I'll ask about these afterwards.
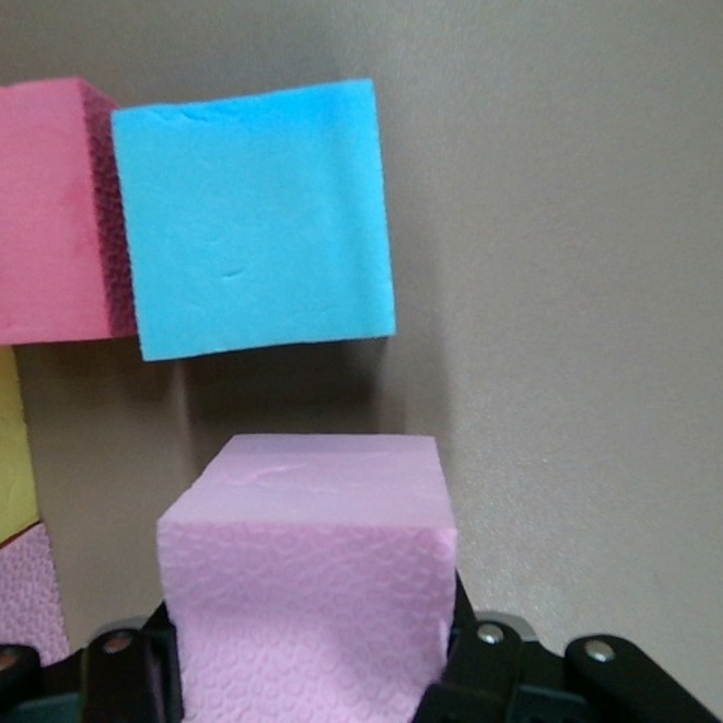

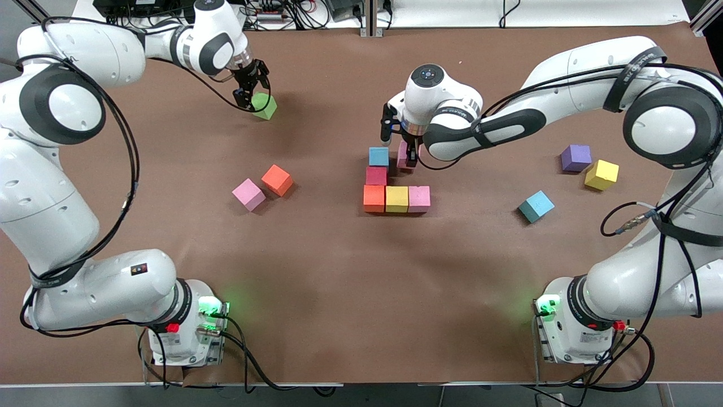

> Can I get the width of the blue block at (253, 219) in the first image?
0.060 meters
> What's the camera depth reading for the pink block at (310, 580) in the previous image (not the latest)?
0.111 meters
